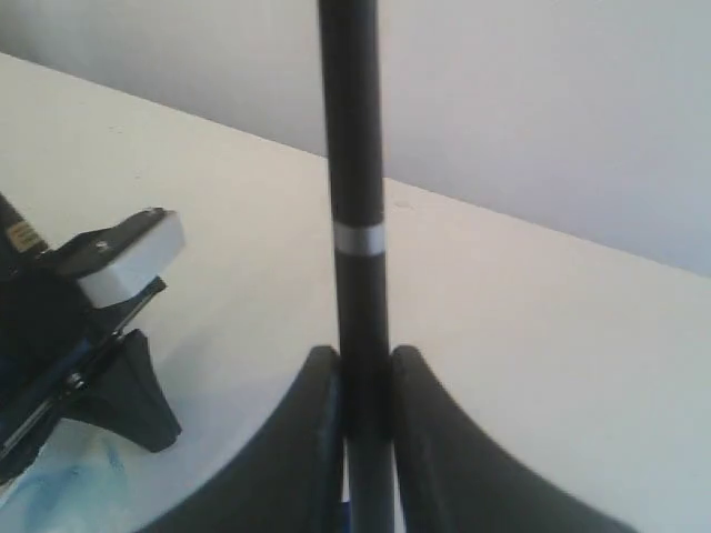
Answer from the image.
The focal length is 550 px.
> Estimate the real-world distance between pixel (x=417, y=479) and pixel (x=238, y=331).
38.6 centimeters
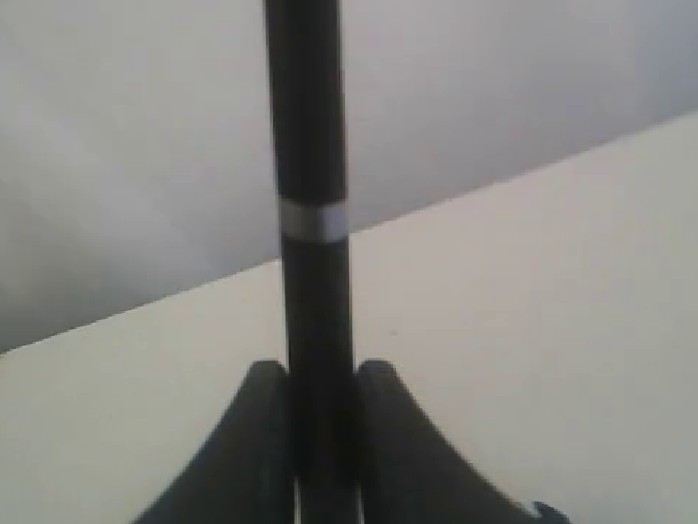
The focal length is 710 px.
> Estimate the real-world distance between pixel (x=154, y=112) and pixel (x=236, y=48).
12.9 centimeters
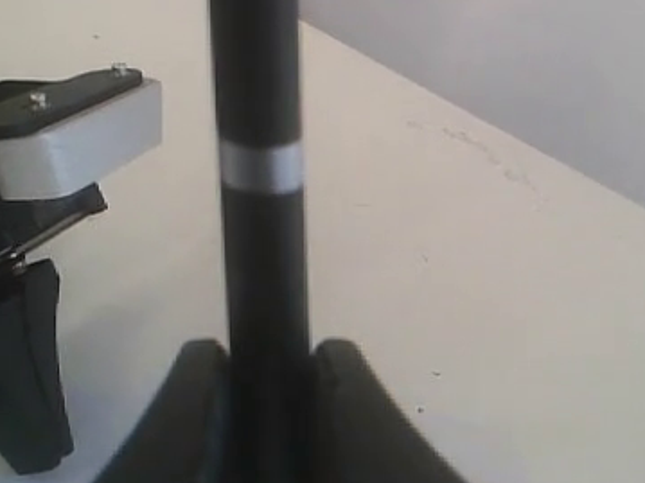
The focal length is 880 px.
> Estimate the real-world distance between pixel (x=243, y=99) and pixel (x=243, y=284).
2.2 centimeters
